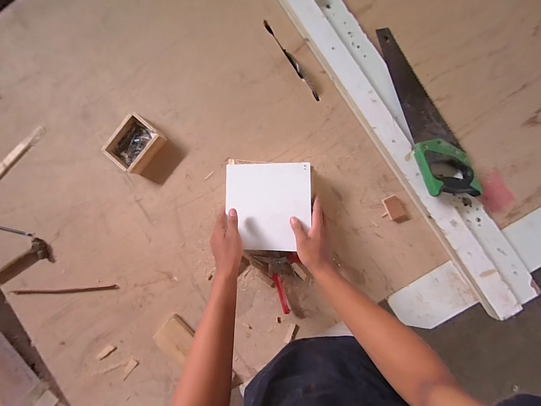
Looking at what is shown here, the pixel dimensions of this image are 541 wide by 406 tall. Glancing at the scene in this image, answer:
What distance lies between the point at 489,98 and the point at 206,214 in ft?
2.453

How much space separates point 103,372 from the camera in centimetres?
63.3

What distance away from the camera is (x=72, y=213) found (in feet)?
2.091

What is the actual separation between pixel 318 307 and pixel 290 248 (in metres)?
0.196

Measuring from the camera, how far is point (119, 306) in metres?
0.631

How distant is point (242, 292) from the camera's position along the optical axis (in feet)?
1.992

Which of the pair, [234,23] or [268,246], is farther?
[234,23]

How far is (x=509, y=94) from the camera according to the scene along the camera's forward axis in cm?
54.7

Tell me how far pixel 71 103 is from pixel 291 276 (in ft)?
2.432

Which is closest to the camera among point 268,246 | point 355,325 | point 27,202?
point 355,325

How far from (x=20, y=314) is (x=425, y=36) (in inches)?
51.59

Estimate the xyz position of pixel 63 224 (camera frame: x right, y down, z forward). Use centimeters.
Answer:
(-56.9, 6.0, 63.9)

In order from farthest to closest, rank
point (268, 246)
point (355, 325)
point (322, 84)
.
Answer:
point (322, 84), point (268, 246), point (355, 325)

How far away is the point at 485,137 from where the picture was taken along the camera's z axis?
0.558 metres

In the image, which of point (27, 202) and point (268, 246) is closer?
point (268, 246)

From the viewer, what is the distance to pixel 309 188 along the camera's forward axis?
20.39 inches

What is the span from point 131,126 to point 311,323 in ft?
2.210

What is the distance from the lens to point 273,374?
46.7cm

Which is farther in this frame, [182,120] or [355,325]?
[182,120]

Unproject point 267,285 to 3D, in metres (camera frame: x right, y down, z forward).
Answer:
(-0.007, 0.213, 0.596)

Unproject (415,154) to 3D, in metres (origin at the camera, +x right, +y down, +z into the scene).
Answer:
(0.326, -0.108, 0.524)

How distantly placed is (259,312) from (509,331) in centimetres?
148.0

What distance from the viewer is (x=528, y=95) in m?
0.539
